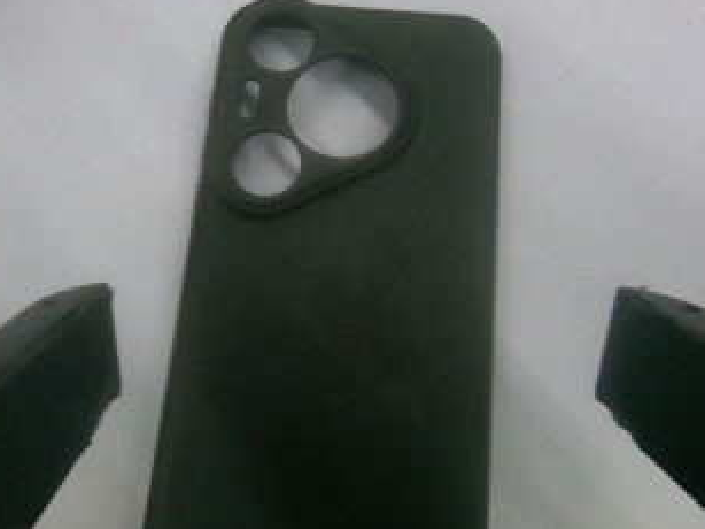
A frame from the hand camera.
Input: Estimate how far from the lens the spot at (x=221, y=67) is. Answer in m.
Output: about 0.134 metres
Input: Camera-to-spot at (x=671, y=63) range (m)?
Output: about 0.155 metres
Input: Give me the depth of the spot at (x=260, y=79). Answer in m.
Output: about 0.135 metres
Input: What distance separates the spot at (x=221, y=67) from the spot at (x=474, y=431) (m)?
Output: about 0.114 metres
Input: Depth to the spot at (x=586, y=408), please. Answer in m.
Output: about 0.134 metres
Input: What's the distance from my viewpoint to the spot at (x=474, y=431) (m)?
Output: about 0.120 metres
